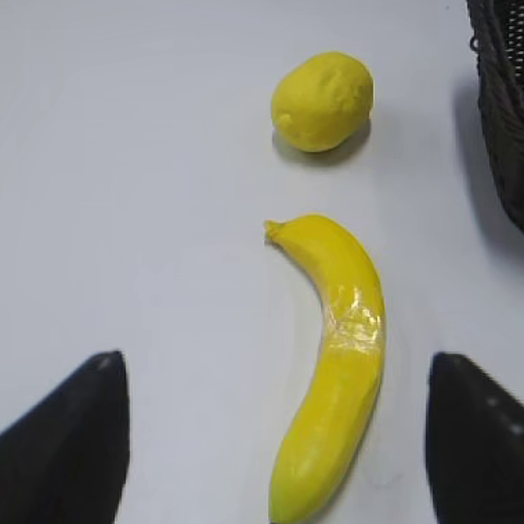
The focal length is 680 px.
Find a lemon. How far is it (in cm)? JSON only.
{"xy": [321, 103], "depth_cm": 43.9}
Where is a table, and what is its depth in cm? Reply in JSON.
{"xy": [96, 159], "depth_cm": 47.4}
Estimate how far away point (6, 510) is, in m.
0.071
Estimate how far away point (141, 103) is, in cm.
51.4
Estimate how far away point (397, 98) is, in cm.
52.2
